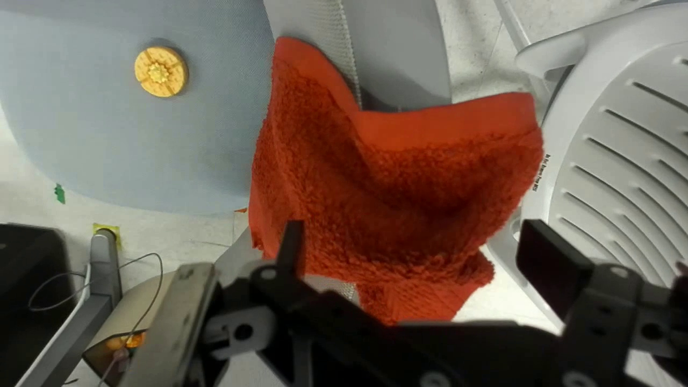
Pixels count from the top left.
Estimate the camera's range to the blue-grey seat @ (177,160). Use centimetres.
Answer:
67.2 cm
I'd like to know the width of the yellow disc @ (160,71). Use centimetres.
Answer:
7.7 cm
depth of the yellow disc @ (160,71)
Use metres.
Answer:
0.587 m
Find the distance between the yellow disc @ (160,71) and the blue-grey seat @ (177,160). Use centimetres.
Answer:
15.2 cm
